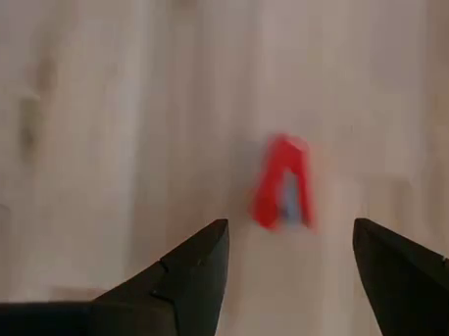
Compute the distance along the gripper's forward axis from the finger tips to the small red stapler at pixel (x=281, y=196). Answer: 3.2 cm
